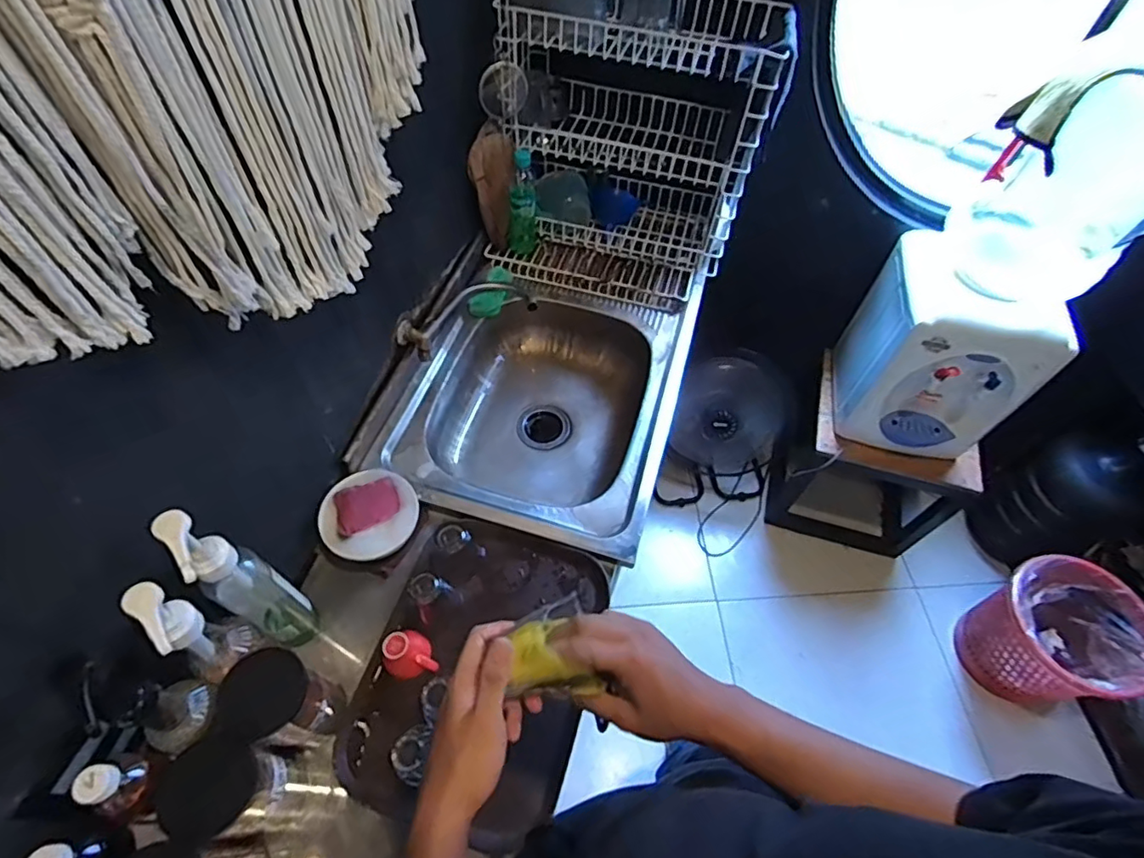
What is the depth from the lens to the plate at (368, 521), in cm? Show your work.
Opposite edges: (317, 514), (420, 514)
Physical size parallel to the image plane ≈ 15.8 cm
Size in pixels = 420 - 317 = 103 px
Focal length ≈ 580 px
Distance = focal length × physical size / size in pixels = 580 × 15.8 / 103 = 89.0 cm
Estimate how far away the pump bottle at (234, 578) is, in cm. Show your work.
Opposite edges: (150, 524), (318, 633)
Physical size parallel to the image plane ≈ 24.2 cm
Size in pixels = √((318 - 150)² + (633 - 524)²) = 200 px
Distance = focal length × physical size / size in pixels = 580 × 24.2 / 200 = 70.2 cm
